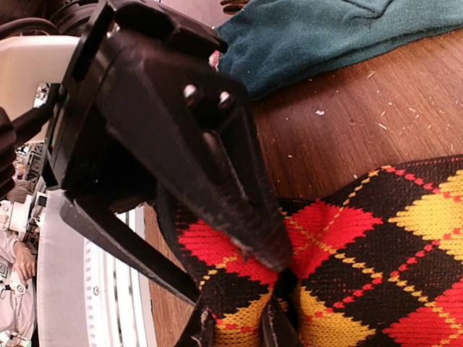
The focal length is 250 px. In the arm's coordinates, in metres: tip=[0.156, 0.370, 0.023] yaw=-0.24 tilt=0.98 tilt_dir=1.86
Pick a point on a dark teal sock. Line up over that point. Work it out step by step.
Dark teal sock: pixel (283, 41)
Going straight down, the gripper lands at: (263, 298)
Gap right in the image ≈ 0.034 m
Gap up in the image ≈ 0.136 m
Image right, in the arm's axes = (cos(yaw), sin(yaw)) = (cos(-0.24), sin(-0.24)) = (0.971, -0.238)
Image up, in the arm's axes = (-sin(yaw), cos(yaw)) = (0.238, 0.971)
Move = gap right × image right + gap up × image up = 0.034 × (0.971, -0.238) + 0.136 × (0.238, 0.971) = (0.065, 0.124) m
Target = tip + move = (0.156, 0.370) + (0.065, 0.124) = (0.221, 0.494) m
Distance to move = √(0.065² + 0.124²) = 0.140 m
Already lined up (within 0.02 m)? 0.140 ≥ 0.02, so no
